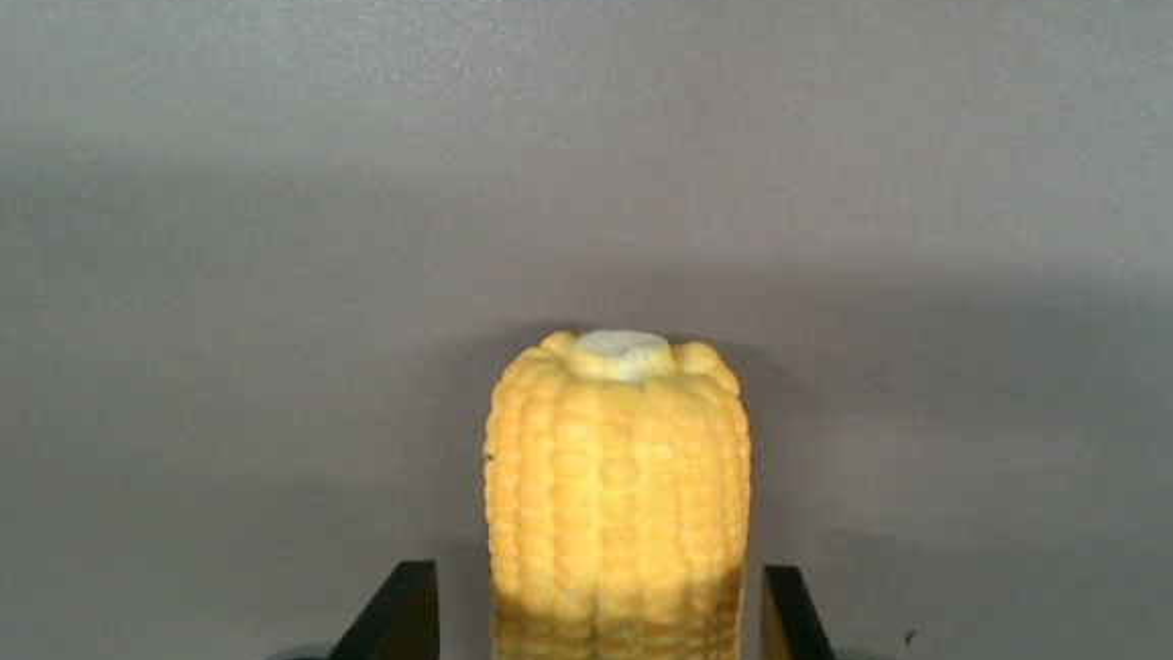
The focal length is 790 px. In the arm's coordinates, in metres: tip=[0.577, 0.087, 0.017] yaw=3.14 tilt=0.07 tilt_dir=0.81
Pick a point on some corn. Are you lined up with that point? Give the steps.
Corn: pixel (616, 557)
Going straight down, the gripper lands at: (604, 601)
Offset right in the image ~ 0.005 m
Offset up in the image ~ 0.023 m
Image right, in the arm's axes = (cos(yaw), sin(yaw)) = (cos(3.14), sin(3.14)) = (-1.000, 0.002)
Image up, in the arm's axes = (-sin(yaw), cos(yaw)) = (-0.002, -1.000)
Move = offset right * image right + offset up * image up = 0.005 * (-1.000, 0.002) + 0.023 * (-0.002, -1.000) = (-0.005, -0.023) m
New position = tip + move = (0.577, 0.087) + (-0.005, -0.023) = (0.572, 0.064) m
Distance to move = sqrt((-0.005)**2 + (-0.023)**2) = 0.024 m
Lined up (within 0.02 m)? 0.024 >= 0.02, so no
